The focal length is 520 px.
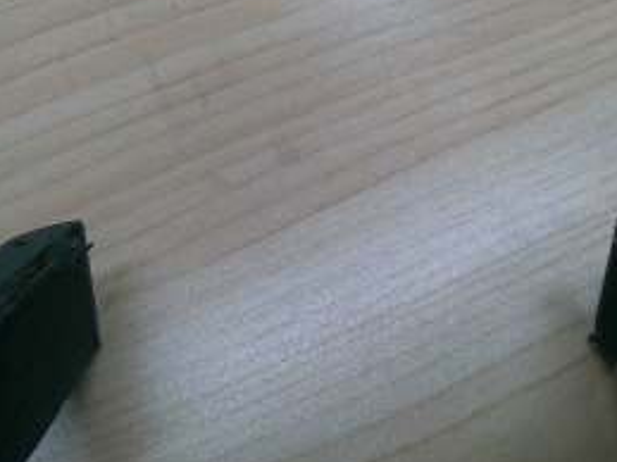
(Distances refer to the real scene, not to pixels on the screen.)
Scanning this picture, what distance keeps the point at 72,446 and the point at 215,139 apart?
0.216 ft

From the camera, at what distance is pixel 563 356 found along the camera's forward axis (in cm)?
9.7

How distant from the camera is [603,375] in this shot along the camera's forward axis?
3.77 inches

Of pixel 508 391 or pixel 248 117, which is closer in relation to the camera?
pixel 508 391

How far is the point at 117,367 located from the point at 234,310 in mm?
23

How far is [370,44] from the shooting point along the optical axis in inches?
4.95

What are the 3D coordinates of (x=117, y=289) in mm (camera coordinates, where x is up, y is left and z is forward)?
(-11, 37, 99)

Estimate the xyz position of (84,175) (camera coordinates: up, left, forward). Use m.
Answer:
(0.012, 0.048, 0.109)

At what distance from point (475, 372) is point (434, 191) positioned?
3.7cm

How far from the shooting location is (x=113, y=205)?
0.349ft

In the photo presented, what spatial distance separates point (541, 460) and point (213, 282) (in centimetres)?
6.6

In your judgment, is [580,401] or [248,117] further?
[248,117]

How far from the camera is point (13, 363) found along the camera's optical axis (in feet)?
0.210

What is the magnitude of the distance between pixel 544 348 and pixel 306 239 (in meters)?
0.049

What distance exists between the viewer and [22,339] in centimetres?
6.6

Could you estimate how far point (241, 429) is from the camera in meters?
0.090

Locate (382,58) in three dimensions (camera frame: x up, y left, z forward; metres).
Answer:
(0.042, -0.018, 0.124)

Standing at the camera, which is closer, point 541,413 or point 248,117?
point 541,413

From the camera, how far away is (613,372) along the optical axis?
9.6 cm

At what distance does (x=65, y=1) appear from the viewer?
0.424ft
